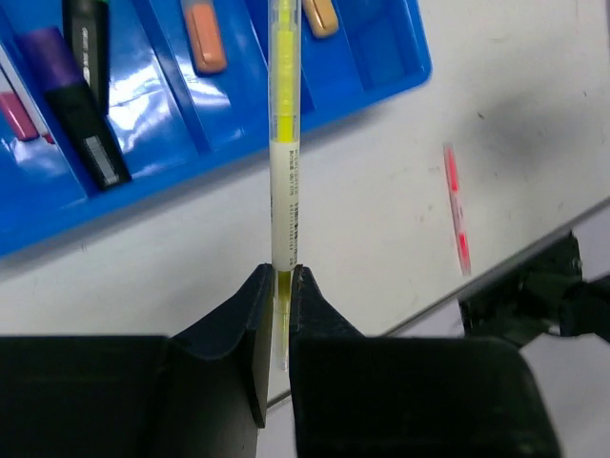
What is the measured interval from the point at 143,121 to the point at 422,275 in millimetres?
314

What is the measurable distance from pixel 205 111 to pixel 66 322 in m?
0.196

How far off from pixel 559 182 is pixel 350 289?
0.321 meters

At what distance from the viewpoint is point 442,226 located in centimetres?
41.2

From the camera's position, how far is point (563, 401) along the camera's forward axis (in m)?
0.544

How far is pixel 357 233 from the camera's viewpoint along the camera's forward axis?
1.219 feet

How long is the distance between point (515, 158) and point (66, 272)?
1.556 ft

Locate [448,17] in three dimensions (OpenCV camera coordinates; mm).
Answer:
(153, -218, 375)

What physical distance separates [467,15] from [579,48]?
18.2 cm

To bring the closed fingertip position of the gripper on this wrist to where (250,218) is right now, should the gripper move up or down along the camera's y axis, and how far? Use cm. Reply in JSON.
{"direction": "up", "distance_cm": 2.9}

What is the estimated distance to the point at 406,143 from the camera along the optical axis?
14.87 inches

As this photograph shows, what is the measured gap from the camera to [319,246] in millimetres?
357

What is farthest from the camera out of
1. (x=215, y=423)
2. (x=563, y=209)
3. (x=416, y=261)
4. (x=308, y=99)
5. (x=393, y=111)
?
(x=563, y=209)

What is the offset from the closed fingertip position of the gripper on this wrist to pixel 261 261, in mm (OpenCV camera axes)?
(-27, 10, 189)

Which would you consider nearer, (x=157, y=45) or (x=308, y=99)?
(x=157, y=45)

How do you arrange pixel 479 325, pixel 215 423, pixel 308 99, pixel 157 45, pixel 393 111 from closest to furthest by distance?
pixel 215 423 < pixel 157 45 < pixel 308 99 < pixel 393 111 < pixel 479 325

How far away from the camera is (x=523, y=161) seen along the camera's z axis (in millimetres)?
444

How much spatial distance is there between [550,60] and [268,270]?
0.483m

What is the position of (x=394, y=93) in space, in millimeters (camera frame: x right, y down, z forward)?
(69, -101, 269)

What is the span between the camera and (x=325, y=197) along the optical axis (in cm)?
35.2

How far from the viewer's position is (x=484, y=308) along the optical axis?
44.3 cm

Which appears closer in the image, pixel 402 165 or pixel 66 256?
pixel 66 256

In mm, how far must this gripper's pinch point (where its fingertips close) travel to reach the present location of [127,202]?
118

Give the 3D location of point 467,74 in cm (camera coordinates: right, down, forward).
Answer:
(18.1, -16.8, 39.5)

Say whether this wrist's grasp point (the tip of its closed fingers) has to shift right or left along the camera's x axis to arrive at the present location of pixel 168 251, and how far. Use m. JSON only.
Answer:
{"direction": "left", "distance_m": 0.101}

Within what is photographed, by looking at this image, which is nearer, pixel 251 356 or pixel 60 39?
pixel 251 356

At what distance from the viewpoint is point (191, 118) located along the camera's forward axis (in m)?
0.290
